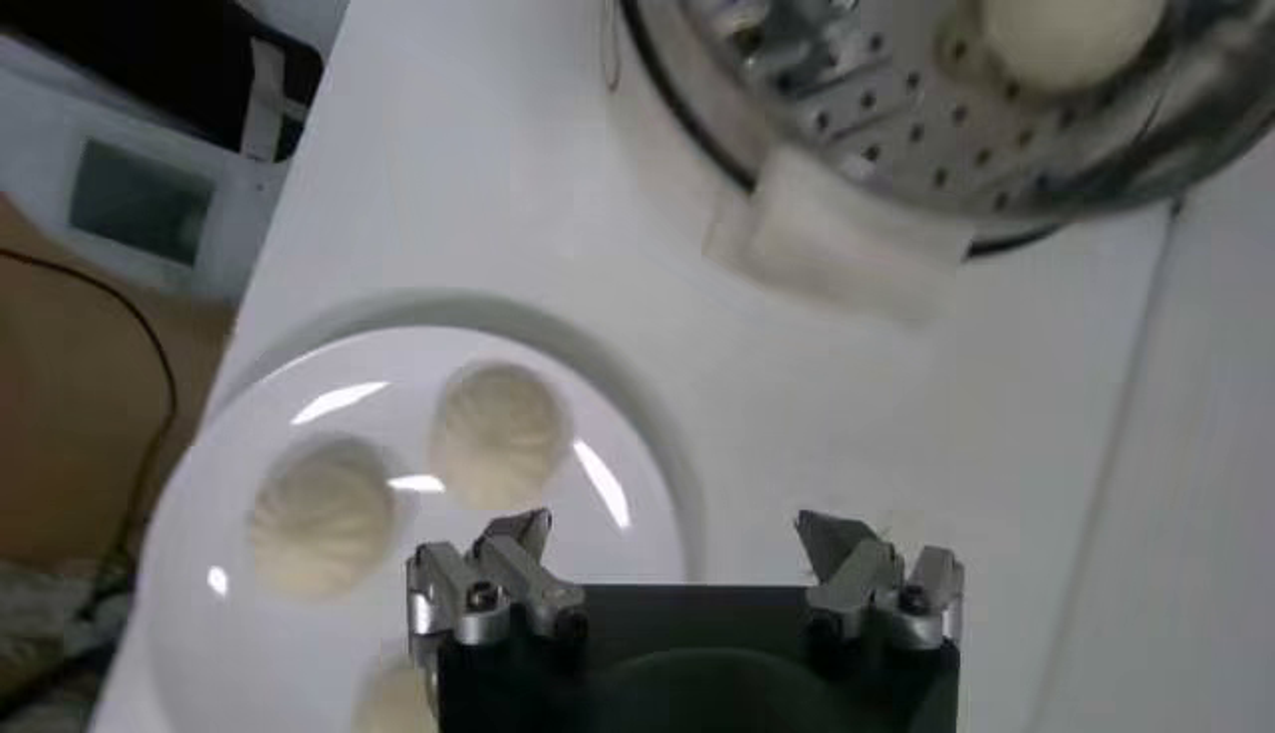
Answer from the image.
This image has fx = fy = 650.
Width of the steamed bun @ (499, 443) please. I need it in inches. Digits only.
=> 3.0
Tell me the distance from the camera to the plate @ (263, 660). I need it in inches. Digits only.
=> 15.7
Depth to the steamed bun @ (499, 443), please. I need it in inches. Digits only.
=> 15.0
